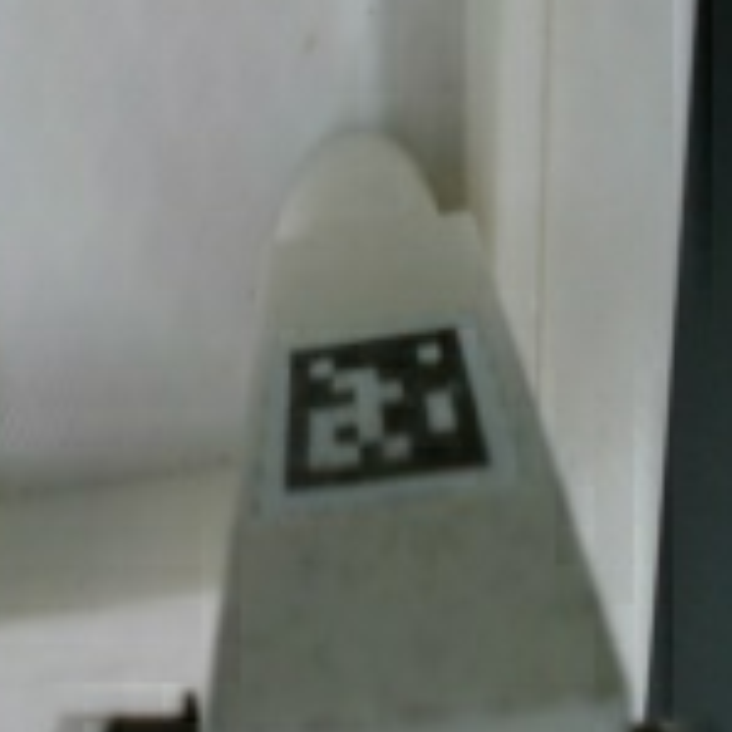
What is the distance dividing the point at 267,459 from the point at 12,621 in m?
0.074

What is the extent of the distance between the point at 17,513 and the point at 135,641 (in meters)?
0.033

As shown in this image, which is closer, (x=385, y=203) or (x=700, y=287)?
(x=385, y=203)

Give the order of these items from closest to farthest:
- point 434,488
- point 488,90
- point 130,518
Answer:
point 434,488, point 488,90, point 130,518

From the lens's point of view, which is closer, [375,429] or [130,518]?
[375,429]

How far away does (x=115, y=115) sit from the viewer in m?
0.136

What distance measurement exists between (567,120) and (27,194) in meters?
0.094

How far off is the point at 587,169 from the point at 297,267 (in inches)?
1.71

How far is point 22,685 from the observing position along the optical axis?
0.131 metres

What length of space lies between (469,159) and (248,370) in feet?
0.156

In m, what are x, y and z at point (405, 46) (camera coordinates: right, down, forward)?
(0.007, -0.032, 0.138)

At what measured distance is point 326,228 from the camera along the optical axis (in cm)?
12.1

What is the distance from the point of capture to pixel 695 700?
0.176 metres

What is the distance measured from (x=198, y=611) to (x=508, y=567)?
0.077m

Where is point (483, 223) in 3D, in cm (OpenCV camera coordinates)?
(1.9, -1.3, 12.5)

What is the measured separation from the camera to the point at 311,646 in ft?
0.208

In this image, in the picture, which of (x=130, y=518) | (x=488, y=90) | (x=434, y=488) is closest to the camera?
(x=434, y=488)

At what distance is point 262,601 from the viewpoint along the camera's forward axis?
0.067 meters

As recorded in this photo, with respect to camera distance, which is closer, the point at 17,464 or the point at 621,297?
the point at 621,297

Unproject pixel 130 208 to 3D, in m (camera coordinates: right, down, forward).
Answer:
(-0.043, -0.016, 0.140)

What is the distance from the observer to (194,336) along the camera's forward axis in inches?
5.77

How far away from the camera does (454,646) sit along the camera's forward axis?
0.206 ft

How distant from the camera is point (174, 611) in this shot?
0.429 ft
